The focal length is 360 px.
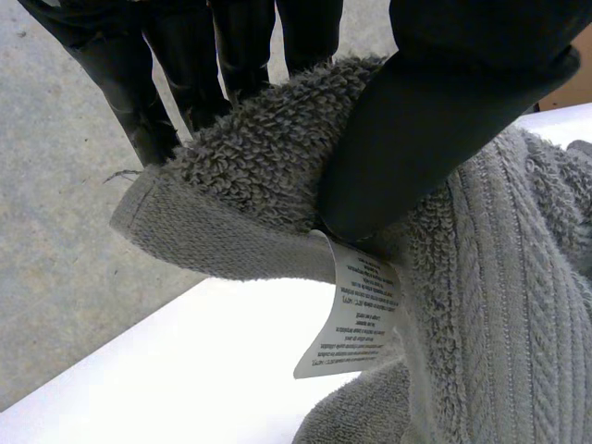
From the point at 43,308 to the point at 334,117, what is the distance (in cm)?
66.4

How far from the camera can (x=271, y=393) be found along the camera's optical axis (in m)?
0.388

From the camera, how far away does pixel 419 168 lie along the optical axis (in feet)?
0.268

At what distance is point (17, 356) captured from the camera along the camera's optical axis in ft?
1.863

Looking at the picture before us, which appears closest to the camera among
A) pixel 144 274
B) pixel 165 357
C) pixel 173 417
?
pixel 173 417

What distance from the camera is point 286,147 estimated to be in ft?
0.311

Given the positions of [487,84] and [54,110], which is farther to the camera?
[54,110]

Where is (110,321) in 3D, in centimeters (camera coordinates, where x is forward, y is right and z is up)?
(63.3, -32.7, -16.9)

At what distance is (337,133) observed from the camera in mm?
95

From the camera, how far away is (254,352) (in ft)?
1.506

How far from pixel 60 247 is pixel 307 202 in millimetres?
623

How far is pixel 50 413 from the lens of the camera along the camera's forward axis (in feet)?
1.639

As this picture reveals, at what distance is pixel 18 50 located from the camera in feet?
1.788

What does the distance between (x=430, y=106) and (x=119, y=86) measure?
0.304 ft

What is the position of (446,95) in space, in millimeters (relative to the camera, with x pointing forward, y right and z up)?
(68, 28, 25)

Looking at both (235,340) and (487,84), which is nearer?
(487,84)

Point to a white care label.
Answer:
(356,310)

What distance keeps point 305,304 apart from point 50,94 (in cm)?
51.6
